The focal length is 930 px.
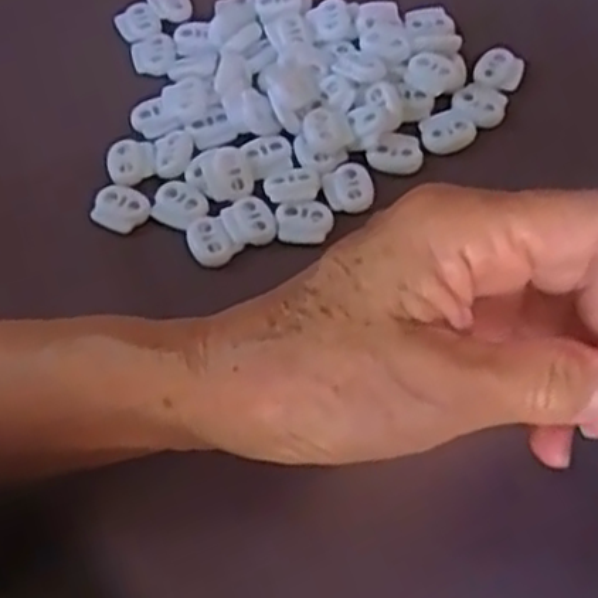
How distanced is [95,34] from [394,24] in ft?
1.97

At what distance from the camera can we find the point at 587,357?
24.3 cm

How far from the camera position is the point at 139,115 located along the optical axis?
0.39m

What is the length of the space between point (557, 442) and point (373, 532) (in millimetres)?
69

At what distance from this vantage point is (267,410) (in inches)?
9.24

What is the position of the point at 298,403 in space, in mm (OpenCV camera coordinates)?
(0, 26, 232)

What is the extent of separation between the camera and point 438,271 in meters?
0.23

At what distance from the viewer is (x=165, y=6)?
16.66 inches

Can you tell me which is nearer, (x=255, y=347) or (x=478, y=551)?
(x=255, y=347)

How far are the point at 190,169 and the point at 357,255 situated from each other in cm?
15.4

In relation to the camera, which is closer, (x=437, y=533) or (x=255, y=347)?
(x=255, y=347)

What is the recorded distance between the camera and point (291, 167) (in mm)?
375

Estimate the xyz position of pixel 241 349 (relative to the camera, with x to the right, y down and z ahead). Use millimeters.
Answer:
(-15, 13, 240)

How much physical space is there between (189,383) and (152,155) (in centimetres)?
16.2

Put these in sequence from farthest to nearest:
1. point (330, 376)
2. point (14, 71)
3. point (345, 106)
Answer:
point (14, 71) > point (345, 106) > point (330, 376)

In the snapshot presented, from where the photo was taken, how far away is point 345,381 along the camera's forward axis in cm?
23.1

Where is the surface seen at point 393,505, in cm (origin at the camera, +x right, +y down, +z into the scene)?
(3.0, 6.6, 30.3)

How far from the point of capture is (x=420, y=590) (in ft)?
0.97

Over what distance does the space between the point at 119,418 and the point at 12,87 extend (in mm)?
784

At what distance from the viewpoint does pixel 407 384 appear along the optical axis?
0.23m

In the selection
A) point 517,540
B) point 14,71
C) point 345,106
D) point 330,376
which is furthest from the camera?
point 14,71

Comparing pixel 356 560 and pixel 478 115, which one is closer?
pixel 356 560

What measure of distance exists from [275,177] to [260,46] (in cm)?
7.3
